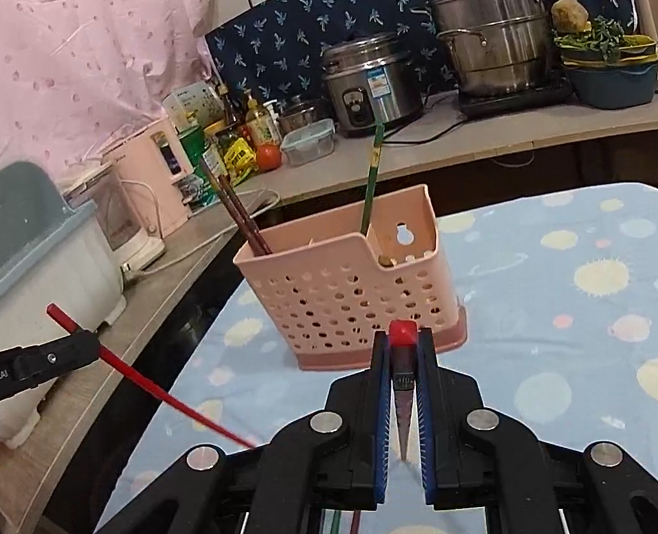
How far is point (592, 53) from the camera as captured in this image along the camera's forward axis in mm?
573

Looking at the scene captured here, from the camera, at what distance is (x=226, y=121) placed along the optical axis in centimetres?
127.1

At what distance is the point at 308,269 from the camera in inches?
13.52

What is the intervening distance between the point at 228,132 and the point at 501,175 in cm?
80.9

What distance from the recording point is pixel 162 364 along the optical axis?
754 mm

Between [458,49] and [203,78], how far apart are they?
38.00 inches

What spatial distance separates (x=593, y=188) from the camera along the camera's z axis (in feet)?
1.571

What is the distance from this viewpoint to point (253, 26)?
1201 mm

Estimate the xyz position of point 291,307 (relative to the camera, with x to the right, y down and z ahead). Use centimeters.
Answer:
(-3.6, 3.8, 38.0)

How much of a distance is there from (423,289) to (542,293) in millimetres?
137

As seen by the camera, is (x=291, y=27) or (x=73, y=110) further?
(x=291, y=27)

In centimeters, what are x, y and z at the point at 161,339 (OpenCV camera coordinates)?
(-34.8, 14.8, 76.0)

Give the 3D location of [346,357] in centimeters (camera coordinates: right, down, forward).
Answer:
(1.6, 9.1, 39.8)

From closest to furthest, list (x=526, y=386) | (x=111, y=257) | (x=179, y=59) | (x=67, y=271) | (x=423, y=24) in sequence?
(x=526, y=386), (x=67, y=271), (x=111, y=257), (x=423, y=24), (x=179, y=59)

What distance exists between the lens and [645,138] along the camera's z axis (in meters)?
0.631

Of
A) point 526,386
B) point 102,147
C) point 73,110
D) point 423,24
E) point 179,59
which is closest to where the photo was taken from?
point 526,386

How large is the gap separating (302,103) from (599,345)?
1.164 m

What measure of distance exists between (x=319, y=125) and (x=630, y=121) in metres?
0.792

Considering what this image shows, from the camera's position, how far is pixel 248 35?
122.7 centimetres

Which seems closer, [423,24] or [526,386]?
[526,386]

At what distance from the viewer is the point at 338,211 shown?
0.375 meters

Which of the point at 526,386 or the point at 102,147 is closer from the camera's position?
the point at 526,386

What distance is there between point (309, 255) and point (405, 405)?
22.3cm
